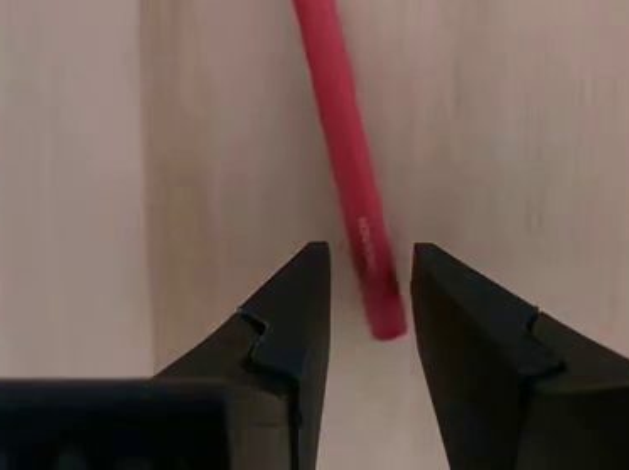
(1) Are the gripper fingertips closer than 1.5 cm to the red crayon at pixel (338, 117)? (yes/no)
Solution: no
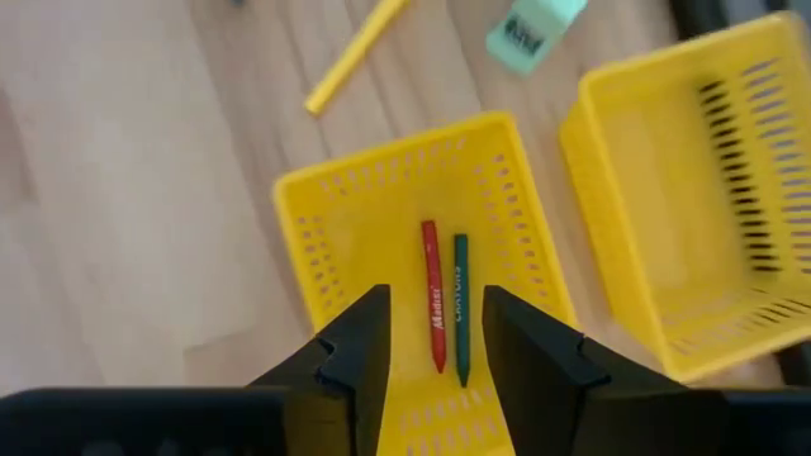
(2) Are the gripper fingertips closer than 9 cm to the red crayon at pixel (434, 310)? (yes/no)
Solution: no
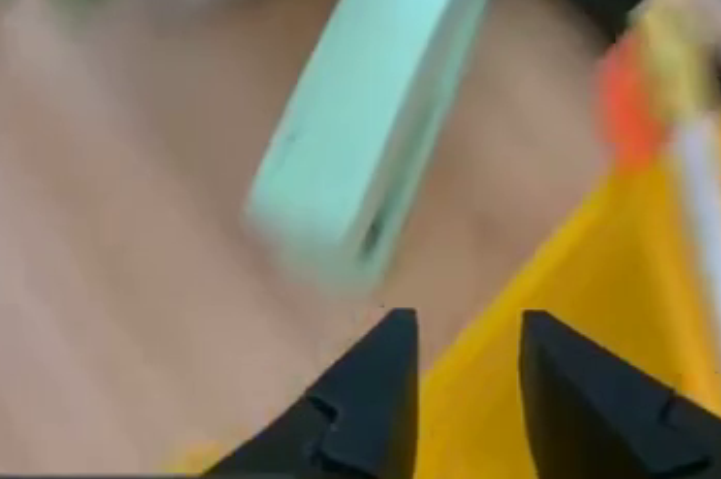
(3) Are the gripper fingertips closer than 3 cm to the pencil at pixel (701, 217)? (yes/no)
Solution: no
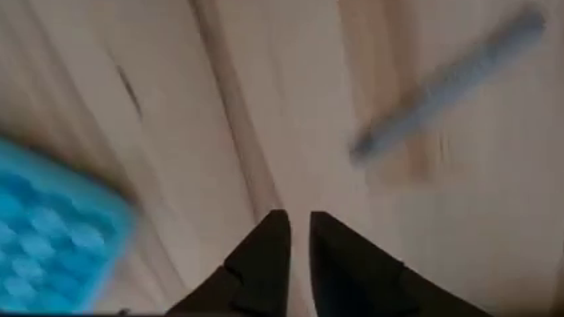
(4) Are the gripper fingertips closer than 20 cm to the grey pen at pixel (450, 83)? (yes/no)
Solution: yes
